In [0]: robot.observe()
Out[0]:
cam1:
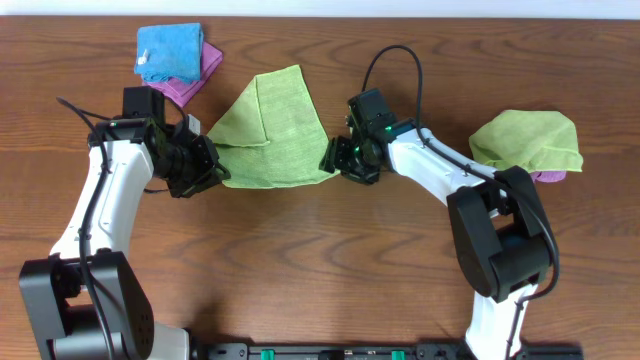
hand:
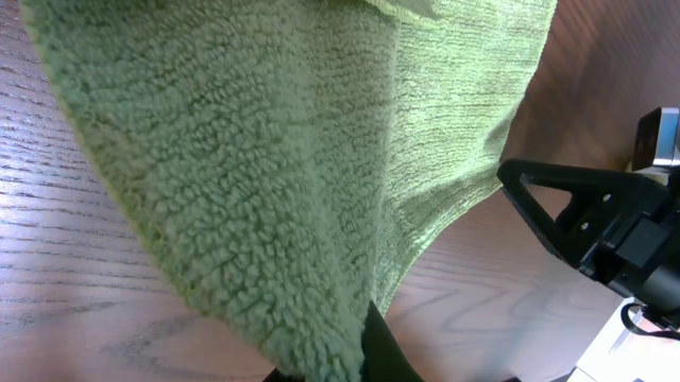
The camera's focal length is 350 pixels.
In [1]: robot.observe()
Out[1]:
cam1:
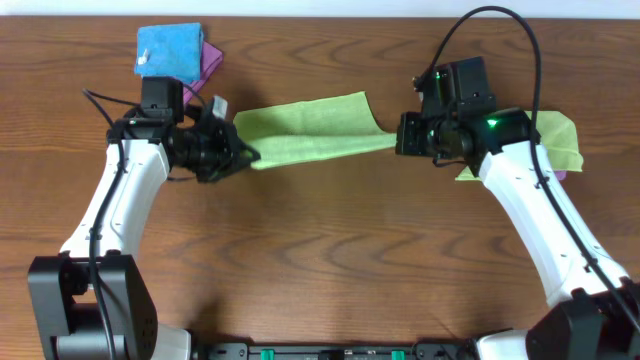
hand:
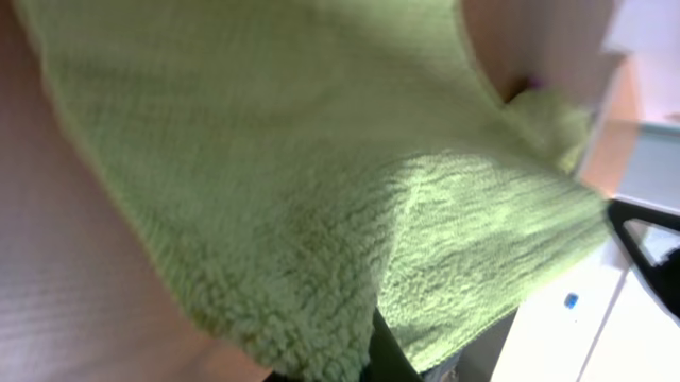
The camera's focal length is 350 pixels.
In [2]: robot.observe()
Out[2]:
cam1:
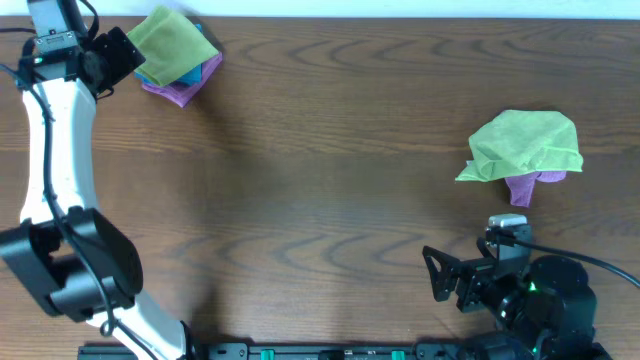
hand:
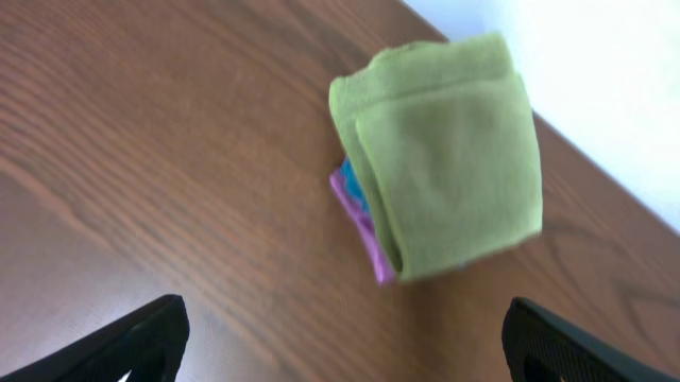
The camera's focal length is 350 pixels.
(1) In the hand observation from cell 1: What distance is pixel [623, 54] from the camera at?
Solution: approximately 1060 mm
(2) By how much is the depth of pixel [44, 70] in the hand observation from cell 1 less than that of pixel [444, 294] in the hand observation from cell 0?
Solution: 218 mm
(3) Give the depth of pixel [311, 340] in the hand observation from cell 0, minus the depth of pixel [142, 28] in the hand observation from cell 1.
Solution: -93 mm
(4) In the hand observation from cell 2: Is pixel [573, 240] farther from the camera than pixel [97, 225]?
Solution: yes
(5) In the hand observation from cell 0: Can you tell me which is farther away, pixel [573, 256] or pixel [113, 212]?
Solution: pixel [573, 256]
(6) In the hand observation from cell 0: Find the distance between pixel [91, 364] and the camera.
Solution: approximately 186 mm
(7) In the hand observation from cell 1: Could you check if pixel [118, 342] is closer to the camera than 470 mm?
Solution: yes
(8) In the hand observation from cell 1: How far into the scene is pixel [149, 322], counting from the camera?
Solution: approximately 208 mm
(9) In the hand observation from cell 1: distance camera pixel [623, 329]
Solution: approximately 2725 mm
